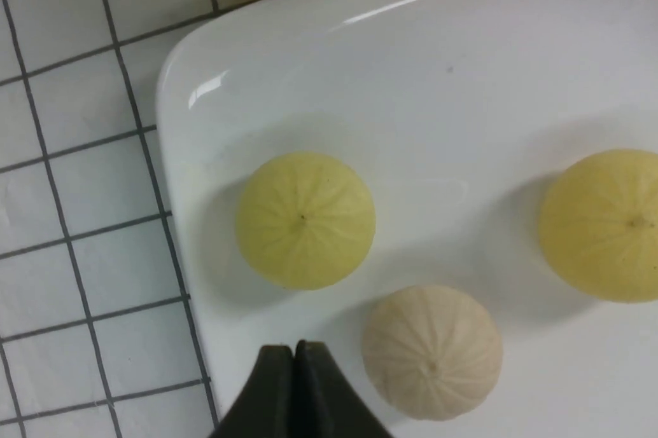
Q: If I nudge the yellow bun at column 305, row 220 closer to the beige bun at column 432, row 351, which way does it travel in the photo, right or left?
A: left
B: right
A: B: right
Q: Using clock directions with 12 straight ahead, is the beige bun at column 432, row 351 nearer 3 o'clock or 9 o'clock for someone in front of the camera facing it?
A: 3 o'clock
B: 9 o'clock
A: B: 9 o'clock
Q: Taking the top-left corner as the origin, which would have the maximum y pixel coordinate, the yellow bun at column 305, row 220 or the beige bun at column 432, row 351?
A: the yellow bun
B: the beige bun
A: B: the beige bun
